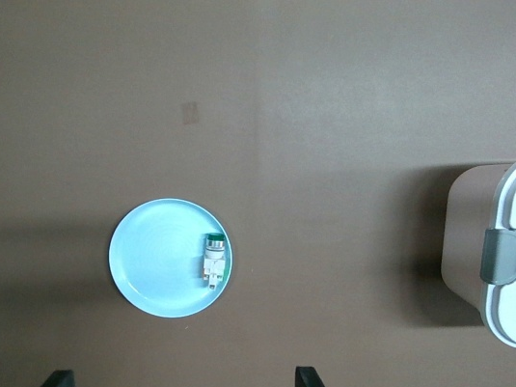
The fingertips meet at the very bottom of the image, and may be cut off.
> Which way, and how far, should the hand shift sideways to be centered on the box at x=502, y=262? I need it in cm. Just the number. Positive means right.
33.8
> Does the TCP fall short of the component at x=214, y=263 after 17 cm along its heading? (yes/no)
yes
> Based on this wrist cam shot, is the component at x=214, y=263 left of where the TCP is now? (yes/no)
no
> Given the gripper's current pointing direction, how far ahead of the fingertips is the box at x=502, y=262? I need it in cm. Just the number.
25.6
